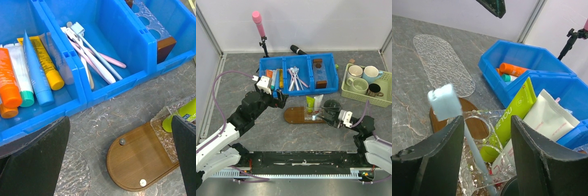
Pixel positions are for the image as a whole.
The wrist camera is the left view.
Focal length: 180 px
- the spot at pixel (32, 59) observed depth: 0.355 metres
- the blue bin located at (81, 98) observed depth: 0.310 metres
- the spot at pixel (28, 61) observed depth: 0.358 metres
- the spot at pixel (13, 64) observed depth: 0.373 metres
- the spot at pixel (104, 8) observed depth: 0.411 metres
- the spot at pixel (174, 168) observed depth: 0.311 metres
